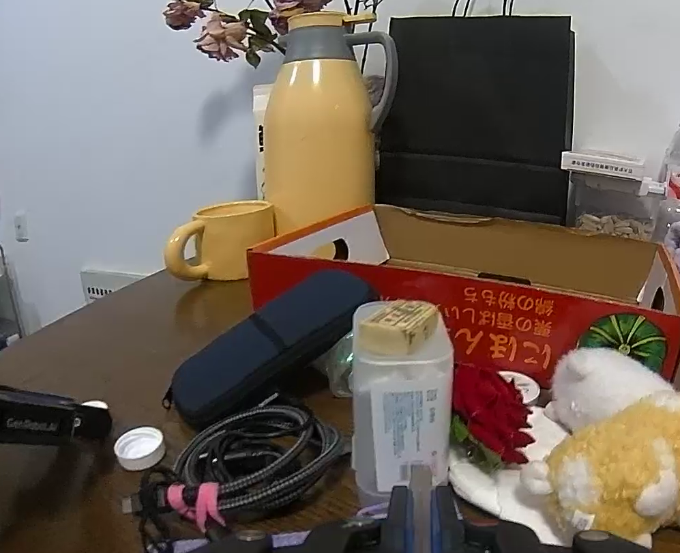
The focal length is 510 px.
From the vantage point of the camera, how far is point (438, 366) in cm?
19.3

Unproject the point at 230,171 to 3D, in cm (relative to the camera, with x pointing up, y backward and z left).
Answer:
(21.3, -98.7, 21.9)

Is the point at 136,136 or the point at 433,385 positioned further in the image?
the point at 136,136

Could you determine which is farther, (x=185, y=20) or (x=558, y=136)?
(x=185, y=20)

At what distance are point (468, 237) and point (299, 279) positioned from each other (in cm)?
23.7

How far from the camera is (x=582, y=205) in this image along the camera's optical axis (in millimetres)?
575

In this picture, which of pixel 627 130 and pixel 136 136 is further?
pixel 136 136

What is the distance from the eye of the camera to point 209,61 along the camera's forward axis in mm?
942

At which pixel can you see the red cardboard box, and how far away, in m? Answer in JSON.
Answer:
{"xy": [528, 323], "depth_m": 0.308}

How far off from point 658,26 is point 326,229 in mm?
553

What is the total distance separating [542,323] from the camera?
0.995ft

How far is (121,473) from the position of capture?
0.826 feet

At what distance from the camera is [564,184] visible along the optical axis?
0.582 metres

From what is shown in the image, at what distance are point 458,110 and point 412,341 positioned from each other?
0.525m

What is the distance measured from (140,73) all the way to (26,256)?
857 millimetres

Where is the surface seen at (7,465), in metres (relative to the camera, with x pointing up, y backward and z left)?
(-0.105, -0.261, 0.221)

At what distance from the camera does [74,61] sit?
1.154 metres

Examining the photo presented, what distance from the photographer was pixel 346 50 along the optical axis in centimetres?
58.2
